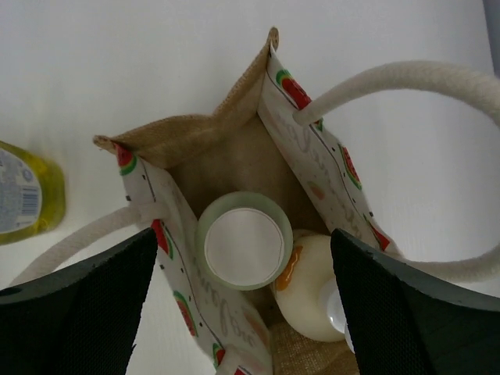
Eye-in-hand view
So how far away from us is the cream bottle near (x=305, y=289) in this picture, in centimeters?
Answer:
21.2 cm, roughly.
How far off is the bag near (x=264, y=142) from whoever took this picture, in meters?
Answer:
0.344 m, roughly.
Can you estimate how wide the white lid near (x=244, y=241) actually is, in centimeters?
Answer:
That'd be about 4.8 cm.
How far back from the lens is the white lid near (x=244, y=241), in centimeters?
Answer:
18.4 cm or so.
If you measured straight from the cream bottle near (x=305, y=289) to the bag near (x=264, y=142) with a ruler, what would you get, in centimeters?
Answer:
Just about 18.1 cm.
